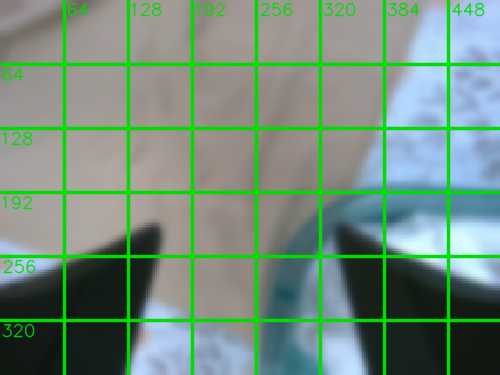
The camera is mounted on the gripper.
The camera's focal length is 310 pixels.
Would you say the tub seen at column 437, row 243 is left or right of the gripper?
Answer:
right
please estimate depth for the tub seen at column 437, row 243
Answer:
around 213 millimeters
